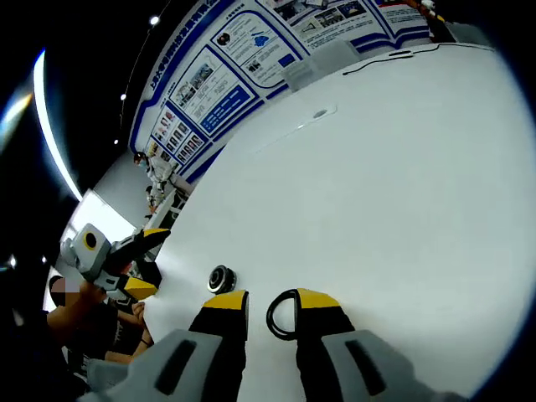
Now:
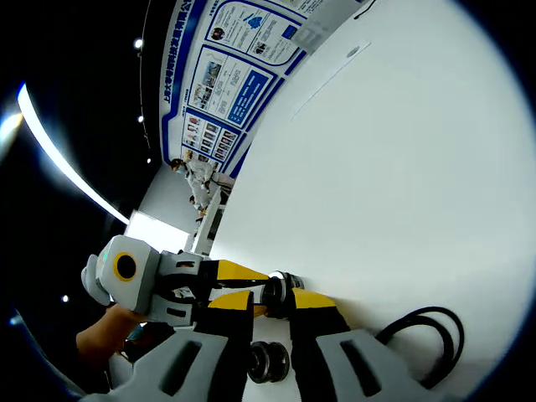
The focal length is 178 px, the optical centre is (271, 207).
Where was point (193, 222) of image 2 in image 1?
[141, 217]
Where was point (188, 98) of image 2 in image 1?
[171, 91]
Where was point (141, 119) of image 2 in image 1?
[123, 97]
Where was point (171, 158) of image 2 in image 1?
[136, 147]
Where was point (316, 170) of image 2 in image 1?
[257, 204]
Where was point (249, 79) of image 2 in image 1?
[233, 92]
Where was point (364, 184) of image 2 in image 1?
[280, 222]
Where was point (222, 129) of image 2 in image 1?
[192, 132]
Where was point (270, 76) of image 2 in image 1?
[252, 96]
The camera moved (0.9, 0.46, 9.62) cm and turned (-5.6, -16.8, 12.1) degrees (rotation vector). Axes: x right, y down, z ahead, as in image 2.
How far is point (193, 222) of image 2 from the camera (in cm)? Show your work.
Same point in image 1: (141, 217)
Lens distortion: too large to triangulate
Depth by eye ≈ 402.6 cm
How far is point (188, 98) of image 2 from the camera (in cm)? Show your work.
Same point in image 1: (171, 91)
Lens distortion: too large to triangulate
Depth by eye ≈ 213.7 cm
